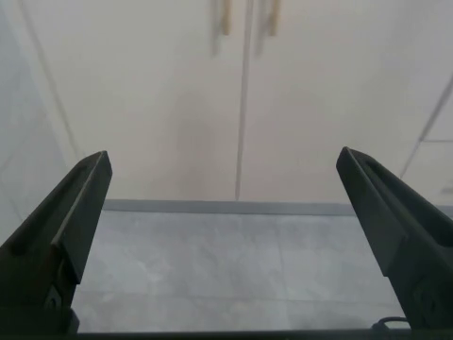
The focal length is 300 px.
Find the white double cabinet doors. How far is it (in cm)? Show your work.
Pixel: (158, 104)
Edge pixels: (60, 101), (437, 101)
Apparent span = 437 - 60 = 377 px
Physical span ~ 77.8 cm
Depth = focal length * physical span / apparent span = 300 * 77.8 / 377 = 61.9 cm
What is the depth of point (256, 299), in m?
0.743
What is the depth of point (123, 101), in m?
0.644
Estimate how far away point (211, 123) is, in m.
0.670
